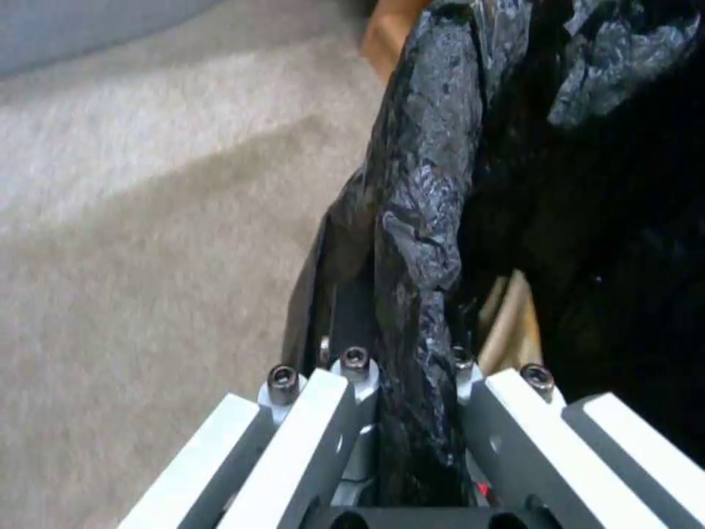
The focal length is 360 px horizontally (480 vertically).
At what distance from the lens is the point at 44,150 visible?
1.130 ft

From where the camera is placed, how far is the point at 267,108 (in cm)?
52.0

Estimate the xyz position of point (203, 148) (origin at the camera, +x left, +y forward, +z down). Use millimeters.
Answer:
(184, 438, -109)

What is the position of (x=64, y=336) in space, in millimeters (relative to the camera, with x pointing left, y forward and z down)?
(240, 296, 43)

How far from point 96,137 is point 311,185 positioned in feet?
0.812

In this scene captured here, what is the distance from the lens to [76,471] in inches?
10.50

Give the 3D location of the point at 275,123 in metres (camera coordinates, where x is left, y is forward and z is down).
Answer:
(0.113, 0.517, -0.155)

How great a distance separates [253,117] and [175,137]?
11.3 centimetres

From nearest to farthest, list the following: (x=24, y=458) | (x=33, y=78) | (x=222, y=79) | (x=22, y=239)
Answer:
(x=24, y=458)
(x=22, y=239)
(x=33, y=78)
(x=222, y=79)

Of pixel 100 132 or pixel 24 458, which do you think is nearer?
pixel 24 458

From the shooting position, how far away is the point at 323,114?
1.898 ft

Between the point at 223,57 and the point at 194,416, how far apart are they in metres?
0.384

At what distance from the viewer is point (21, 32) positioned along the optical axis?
34.1 cm

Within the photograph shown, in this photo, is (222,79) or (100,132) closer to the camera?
(100,132)

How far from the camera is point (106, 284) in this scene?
0.326 meters

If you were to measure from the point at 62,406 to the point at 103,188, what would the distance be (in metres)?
0.164

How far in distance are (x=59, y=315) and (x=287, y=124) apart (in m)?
0.332

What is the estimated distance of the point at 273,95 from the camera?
53.8 cm

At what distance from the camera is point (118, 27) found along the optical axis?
16.47 inches

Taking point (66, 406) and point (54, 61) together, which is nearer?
point (66, 406)

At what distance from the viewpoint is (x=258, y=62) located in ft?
1.802

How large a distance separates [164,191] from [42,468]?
0.712 ft

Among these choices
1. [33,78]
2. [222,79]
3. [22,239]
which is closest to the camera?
[22,239]
